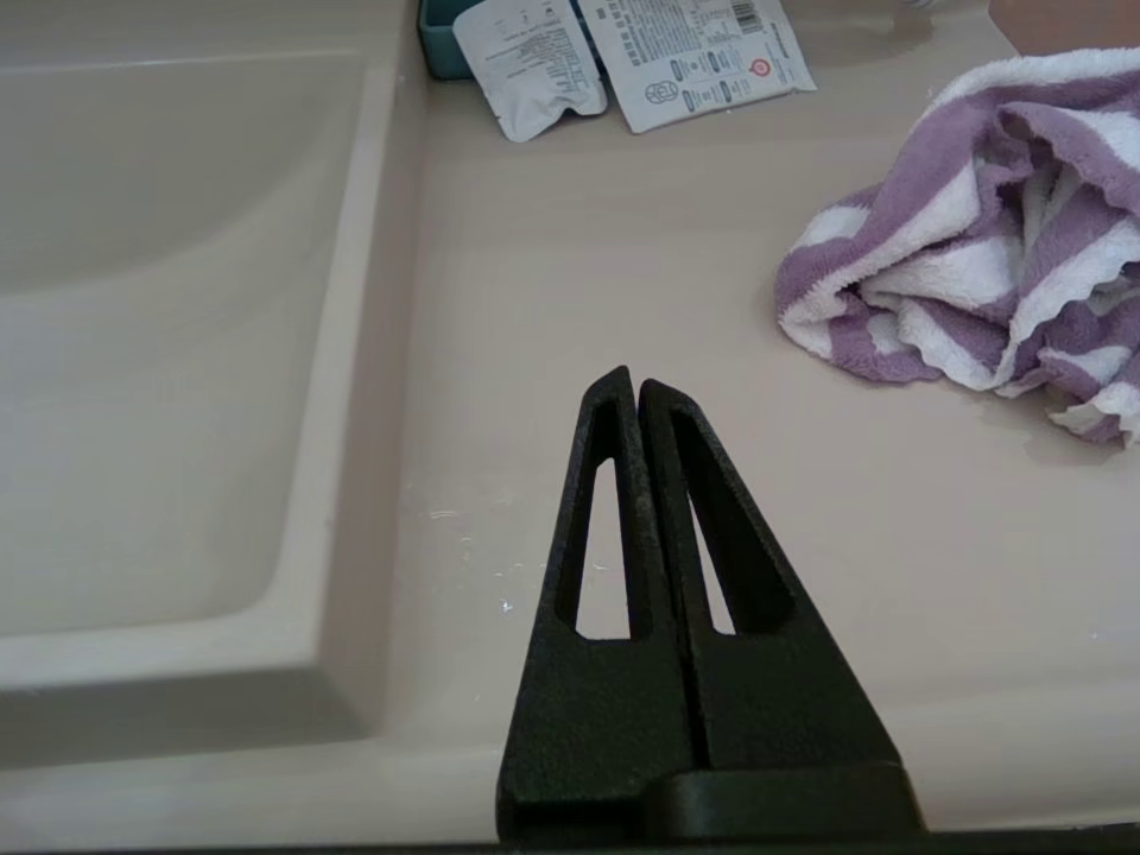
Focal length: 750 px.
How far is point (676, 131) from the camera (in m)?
0.403
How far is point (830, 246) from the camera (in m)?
0.296
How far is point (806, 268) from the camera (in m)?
0.297
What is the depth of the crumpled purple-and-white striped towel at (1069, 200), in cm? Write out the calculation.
True size ≈ 13.2 cm
Endpoints: (1018, 395), (1110, 49)
Apparent size = sqrt((1110 - 1018)^2 + (395 - 49)^2) = 358 px
Distance from the camera = focal length * true size / apparent size = 750 * 13.2 / 358 = 27.7 cm
